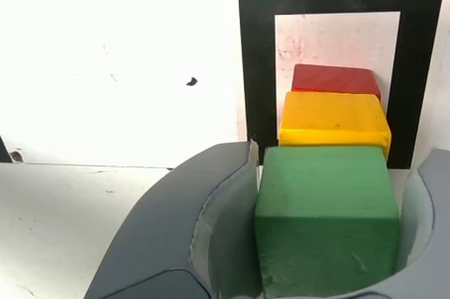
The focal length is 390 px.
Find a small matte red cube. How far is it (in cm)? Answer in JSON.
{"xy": [309, 77], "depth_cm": 19.1}
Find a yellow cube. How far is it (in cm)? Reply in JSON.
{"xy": [316, 117], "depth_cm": 14.6}
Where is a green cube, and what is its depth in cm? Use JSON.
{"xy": [327, 211], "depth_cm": 10.8}
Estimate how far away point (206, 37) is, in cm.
20.6
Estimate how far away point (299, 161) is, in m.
0.129
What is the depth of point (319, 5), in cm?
19.1
